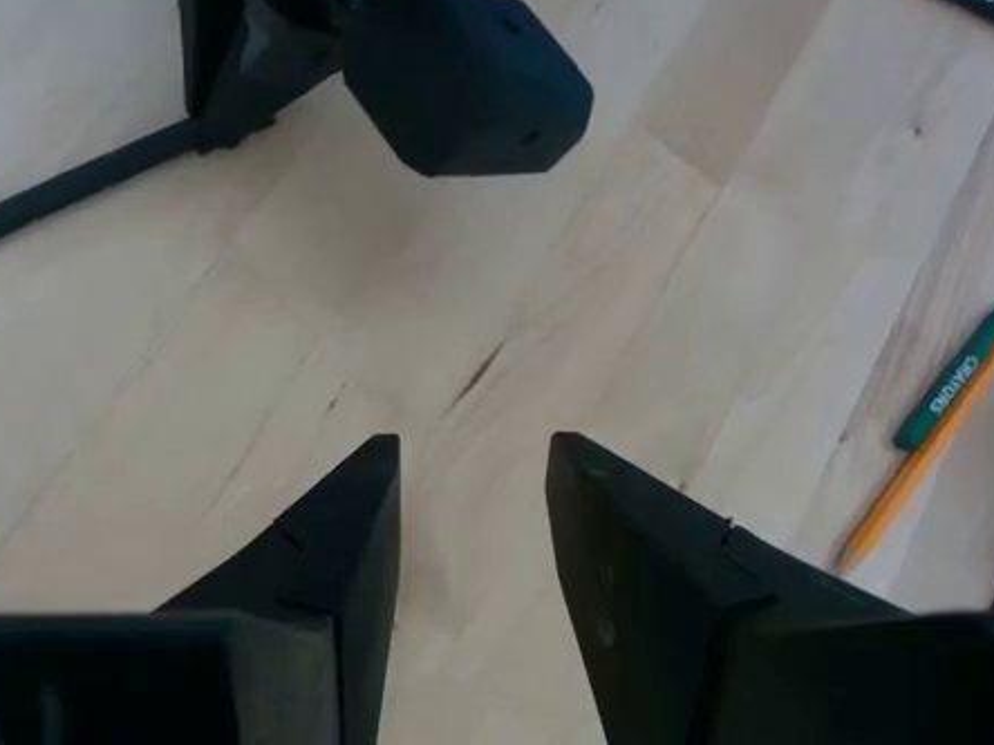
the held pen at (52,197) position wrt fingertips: left: 0.13m; up: 0.02m; forward: 0.14m
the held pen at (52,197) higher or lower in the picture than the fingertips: higher
